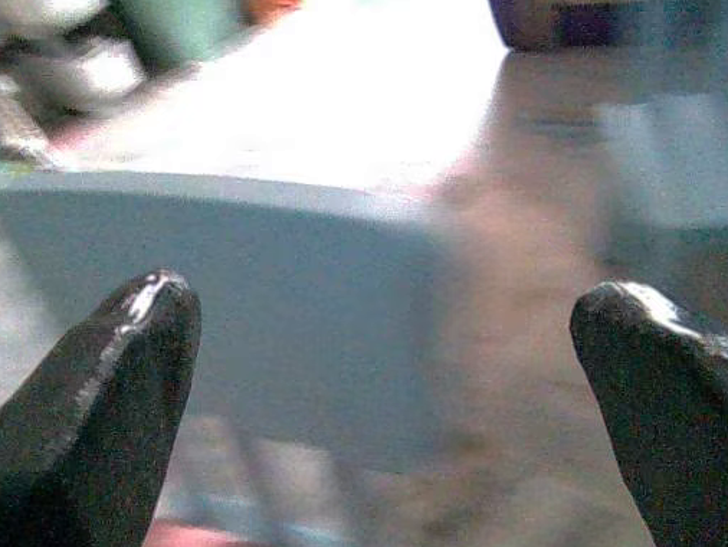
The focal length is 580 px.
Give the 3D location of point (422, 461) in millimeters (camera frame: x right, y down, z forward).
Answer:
(36, 119, 369)

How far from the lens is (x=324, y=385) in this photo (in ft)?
1.20

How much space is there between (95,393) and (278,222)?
246mm

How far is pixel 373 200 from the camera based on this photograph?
28.3cm

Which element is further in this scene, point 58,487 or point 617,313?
point 617,313

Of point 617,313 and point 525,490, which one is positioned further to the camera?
point 525,490

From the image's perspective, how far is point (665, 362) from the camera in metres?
0.08

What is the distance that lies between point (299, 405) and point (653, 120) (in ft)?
2.45

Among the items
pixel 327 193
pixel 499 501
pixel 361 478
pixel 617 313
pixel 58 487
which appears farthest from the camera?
pixel 499 501

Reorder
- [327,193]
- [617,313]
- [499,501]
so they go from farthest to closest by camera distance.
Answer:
[499,501]
[327,193]
[617,313]

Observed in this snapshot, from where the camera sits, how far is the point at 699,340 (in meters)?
0.08

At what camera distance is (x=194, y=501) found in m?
0.51

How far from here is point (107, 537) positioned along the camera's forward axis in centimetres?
6.7

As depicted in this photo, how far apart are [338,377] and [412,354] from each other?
0.201 ft

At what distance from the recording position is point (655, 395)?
8.0cm

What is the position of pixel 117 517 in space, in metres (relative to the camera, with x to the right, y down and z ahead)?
(-0.030, 0.030, 0.069)

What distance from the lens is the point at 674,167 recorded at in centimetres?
80.8

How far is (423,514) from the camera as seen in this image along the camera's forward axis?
33.31 inches

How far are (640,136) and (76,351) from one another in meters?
0.93

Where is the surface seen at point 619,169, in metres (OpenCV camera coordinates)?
(0.424, -0.172, 0.977)

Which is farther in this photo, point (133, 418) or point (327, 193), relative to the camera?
point (327, 193)

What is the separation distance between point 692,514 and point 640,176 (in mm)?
848
